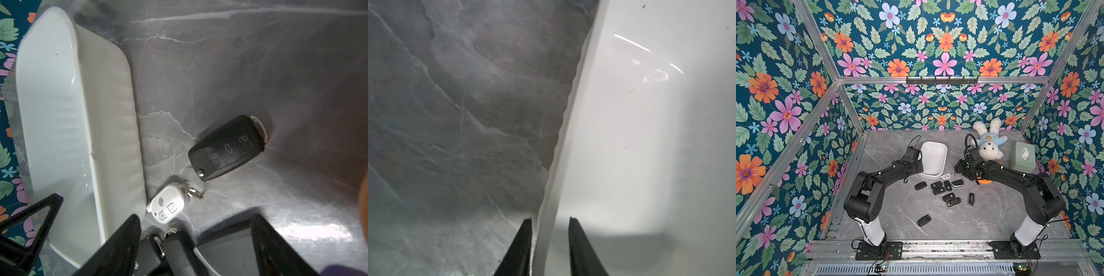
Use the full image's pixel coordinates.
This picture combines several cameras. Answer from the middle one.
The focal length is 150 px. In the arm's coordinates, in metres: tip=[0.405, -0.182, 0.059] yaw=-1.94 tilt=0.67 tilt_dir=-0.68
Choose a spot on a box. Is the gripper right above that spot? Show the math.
Box: at (650, 143)
Spot straight below the gripper: (541, 208)
Offset right in the image ≈ 0.111 m
Offset up in the image ≈ 0.056 m
Image right, in the arm's axes = (cos(yaw), sin(yaw)) = (cos(-1.94), sin(-1.94)) = (-0.361, -0.933)
Image up, in the arm's axes = (-sin(yaw), cos(yaw)) = (0.933, -0.361)
Move = offset right · image right + offset up · image up = 0.111 · (-0.361, -0.933) + 0.056 · (0.933, -0.361) = (0.012, -0.124) m
Goal = tip + move = (0.405, -0.182) + (0.012, -0.124) = (0.417, -0.306) m
Distance to move = √(0.012² + (-0.124)²) = 0.125 m
Lined up (within 0.02 m)? 0.125 ≥ 0.02, so no
